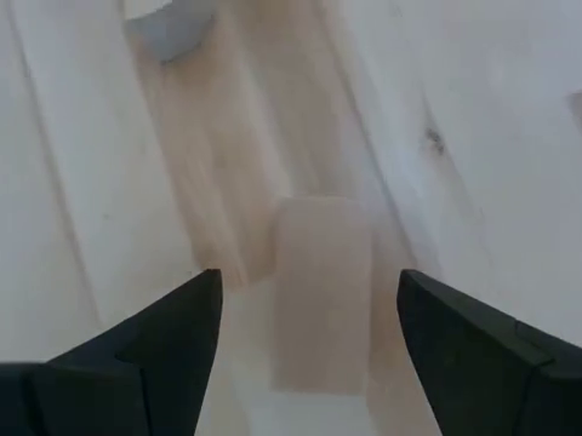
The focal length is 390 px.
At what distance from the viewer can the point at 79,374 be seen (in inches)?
1.71

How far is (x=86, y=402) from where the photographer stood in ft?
0.146

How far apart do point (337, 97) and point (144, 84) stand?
79 mm

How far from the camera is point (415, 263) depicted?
0.489 feet

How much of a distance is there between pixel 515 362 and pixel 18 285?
6.71 inches

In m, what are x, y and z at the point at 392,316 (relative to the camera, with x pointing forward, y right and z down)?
(0.147, 0.037, 0.036)

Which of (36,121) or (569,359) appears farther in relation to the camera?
(36,121)

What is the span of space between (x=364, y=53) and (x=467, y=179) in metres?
0.063

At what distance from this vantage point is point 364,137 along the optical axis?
154 mm

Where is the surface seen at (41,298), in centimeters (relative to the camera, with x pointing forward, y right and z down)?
(15.3, -9.9, 3.2)

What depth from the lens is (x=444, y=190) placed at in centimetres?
15.1

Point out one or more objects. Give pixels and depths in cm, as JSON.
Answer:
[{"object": "tan oblong block", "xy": [320, 294], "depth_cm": 14.3}]

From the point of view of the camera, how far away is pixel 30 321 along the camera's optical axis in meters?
0.152

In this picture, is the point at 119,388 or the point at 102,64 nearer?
the point at 119,388

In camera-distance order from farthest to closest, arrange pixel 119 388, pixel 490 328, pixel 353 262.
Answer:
pixel 353 262 → pixel 490 328 → pixel 119 388

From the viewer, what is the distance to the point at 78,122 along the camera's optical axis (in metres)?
0.160

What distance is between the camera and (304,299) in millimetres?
143

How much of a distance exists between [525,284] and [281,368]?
94 millimetres
